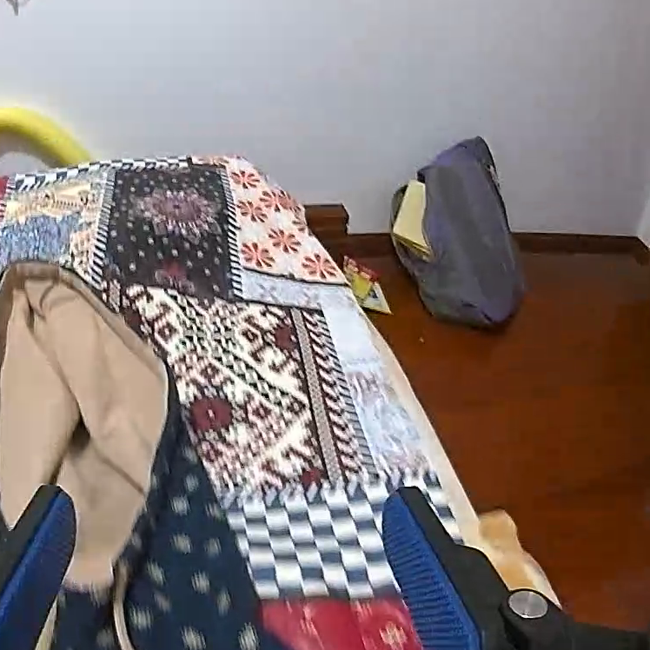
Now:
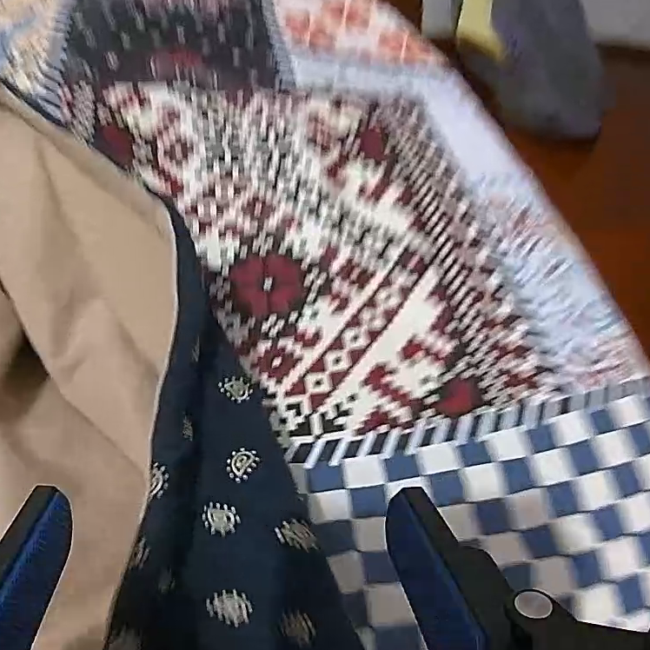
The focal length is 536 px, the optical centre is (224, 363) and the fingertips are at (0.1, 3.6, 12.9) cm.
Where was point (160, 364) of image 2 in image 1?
[154, 440]
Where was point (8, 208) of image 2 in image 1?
[73, 349]
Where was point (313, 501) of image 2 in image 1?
[225, 519]
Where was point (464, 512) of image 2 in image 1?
[310, 530]
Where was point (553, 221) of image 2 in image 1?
[392, 385]
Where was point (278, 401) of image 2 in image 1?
[210, 473]
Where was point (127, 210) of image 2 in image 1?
[140, 361]
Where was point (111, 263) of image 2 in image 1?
[131, 389]
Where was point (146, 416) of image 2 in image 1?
[146, 462]
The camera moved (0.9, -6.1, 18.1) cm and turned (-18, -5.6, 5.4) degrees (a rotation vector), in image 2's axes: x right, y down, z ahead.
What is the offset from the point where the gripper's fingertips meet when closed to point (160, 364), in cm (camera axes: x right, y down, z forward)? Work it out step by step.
Same point in image 1: (154, 440)
Lens distortion: small
With the camera's turn undone = (154, 440) rotated by (18, 5.6, -5.4) degrees = (207, 274)
Disparity in y = 274 − 364 = -90 px
Pixels from centre = 274 − 363 = -89 px
Depth = (focal length × move down − pixels from centre × move ahead) / disparity = (536 × (-6.1) − (-89) × 18.1) / (-90) = (-3269.6 − (-1610.9)) / (-90) = -1658.7 / (-90) = 18.4 cm
Right of the camera = (x − centre x) × depth / focal length = (160 − 224) × 18.4 / 536 = -2.2 cm
Down from the camera = (y − centre y) × depth / focal length = (364 − 363) × 18.4 / 536 = 0.0 cm
From the fingertips = (right, down, depth) − fingertips = (-2.2, 0.0, 18.4) − (0.1, 3.6, 12.9) = (-2.3, -3.6, 5.5) cm
Between the fingers? no
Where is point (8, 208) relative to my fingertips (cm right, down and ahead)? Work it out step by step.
Same point in image 1: (73, 349)
Lens distortion: too large to triangulate
Estimated depth ≈ 20.4 cm
Right of the camera ≈ -9.0 cm
Down from the camera ≈ -6.4 cm
From the fingertips = (right, down, depth) − fingertips = (-9.0, -6.4, 20.4) − (0.1, 3.6, 12.9) = (-9.1, -10.0, 7.5) cm
Between the fingers? no
